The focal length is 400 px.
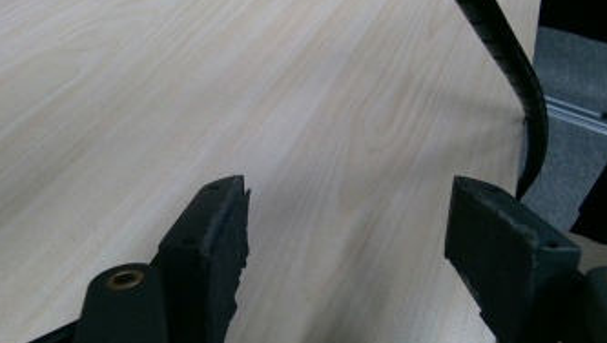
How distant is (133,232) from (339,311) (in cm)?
8.7

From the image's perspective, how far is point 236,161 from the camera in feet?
0.608

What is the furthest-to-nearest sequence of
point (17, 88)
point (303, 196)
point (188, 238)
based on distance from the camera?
1. point (17, 88)
2. point (303, 196)
3. point (188, 238)

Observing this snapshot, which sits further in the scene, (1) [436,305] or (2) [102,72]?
(2) [102,72]

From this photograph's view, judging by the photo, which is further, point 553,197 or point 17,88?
point 553,197

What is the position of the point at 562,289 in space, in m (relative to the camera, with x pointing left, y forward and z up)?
(-0.047, 0.069, -0.021)

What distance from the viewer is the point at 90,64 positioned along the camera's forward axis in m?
0.221

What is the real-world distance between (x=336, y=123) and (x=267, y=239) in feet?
0.247

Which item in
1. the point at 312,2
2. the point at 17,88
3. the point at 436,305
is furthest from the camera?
the point at 312,2

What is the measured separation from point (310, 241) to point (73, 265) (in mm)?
90

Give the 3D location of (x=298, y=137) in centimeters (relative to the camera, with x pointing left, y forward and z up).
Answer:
(0.3, 19.7, 1.7)

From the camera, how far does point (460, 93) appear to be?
8.85 inches

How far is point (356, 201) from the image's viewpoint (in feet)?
0.574

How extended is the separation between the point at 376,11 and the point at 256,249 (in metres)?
0.195

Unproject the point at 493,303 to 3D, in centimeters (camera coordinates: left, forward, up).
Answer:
(-4.0, 8.2, -2.8)

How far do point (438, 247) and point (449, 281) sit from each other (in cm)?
1.5

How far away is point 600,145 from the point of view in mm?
1081

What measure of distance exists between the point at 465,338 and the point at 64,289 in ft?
0.481

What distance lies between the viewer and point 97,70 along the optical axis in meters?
0.218

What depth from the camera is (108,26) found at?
0.243m

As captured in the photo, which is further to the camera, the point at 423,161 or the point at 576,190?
the point at 576,190

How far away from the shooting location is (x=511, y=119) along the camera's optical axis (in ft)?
0.704

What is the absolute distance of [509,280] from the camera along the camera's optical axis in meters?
0.076
